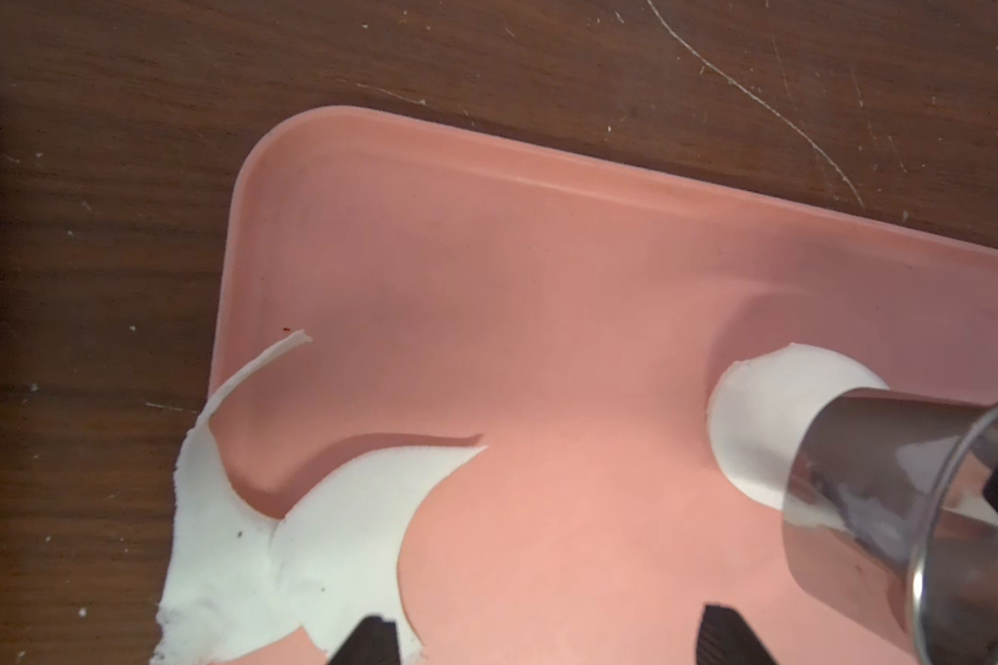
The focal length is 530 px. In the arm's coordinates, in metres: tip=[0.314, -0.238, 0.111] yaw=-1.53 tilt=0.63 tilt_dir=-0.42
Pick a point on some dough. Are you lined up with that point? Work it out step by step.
Dough: pixel (291, 551)
Where the gripper would land if lowered vertically: (440, 497)
Gap right in the image ≈ -0.047 m
Gap up in the image ≈ -0.010 m
Image right, in the arm's axes = (cos(yaw), sin(yaw)) = (cos(-1.53), sin(-1.53)) = (0.041, -0.999)
Image up, in the arm's axes = (-sin(yaw), cos(yaw)) = (0.999, 0.041)
Move = gap right × image right + gap up × image up = -0.047 × (0.041, -0.999) + (-0.010) × (0.999, 0.041) = (-0.012, 0.047) m
New position = tip + move = (0.314, -0.238) + (-0.012, 0.047) = (0.302, -0.191) m
Length of the move = √((-0.012)² + 0.047²) = 0.049 m
Lined up (within 0.02 m)? 0.049 ≥ 0.02, so no
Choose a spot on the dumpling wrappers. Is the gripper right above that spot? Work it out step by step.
Dumpling wrappers: pixel (771, 420)
Where the gripper would land if lowered vertically: (440, 497)
Gap right in the image ≈ 0.112 m
Gap up in the image ≈ 0.023 m
Image right, in the arm's axes = (cos(yaw), sin(yaw)) = (cos(-1.53), sin(-1.53)) = (0.041, -0.999)
Image up, in the arm's axes = (-sin(yaw), cos(yaw)) = (0.999, 0.041)
Move = gap right × image right + gap up × image up = 0.112 × (0.041, -0.999) + 0.023 × (0.999, 0.041) = (0.028, -0.111) m
New position = tip + move = (0.314, -0.238) + (0.028, -0.111) = (0.342, -0.349) m
Length of the move = √(0.028² + (-0.111)²) = 0.114 m
Lined up (within 0.02 m)? 0.114 ≥ 0.02, so no
